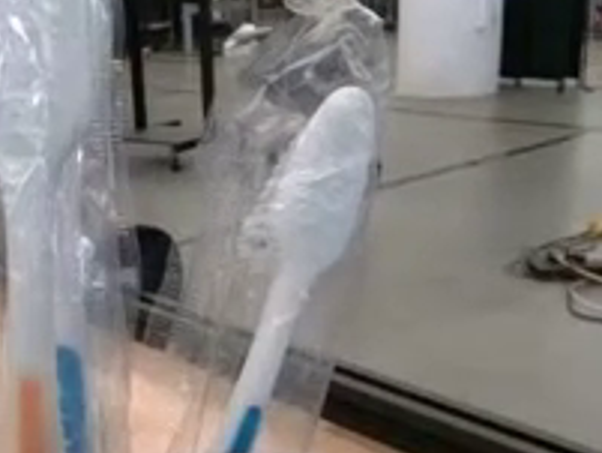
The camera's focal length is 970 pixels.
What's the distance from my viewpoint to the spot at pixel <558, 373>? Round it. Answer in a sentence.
Along the camera's viewing axis, the spot at pixel <558, 373> is 8ft out.
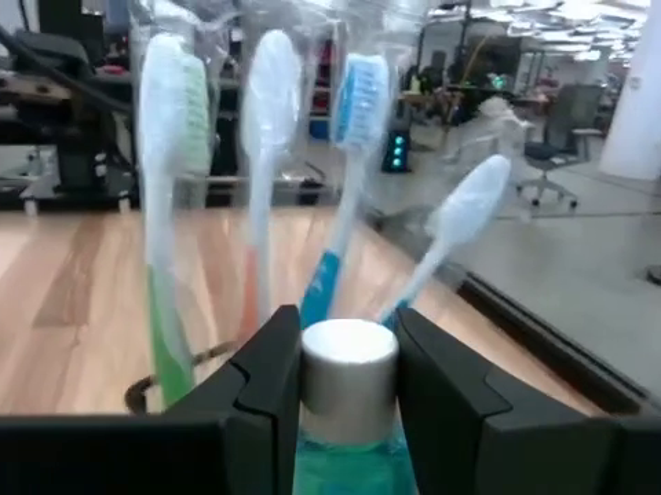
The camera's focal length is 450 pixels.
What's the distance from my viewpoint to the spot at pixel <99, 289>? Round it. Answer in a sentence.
Along the camera's viewing axis, the spot at pixel <99, 289> is 1ft out.
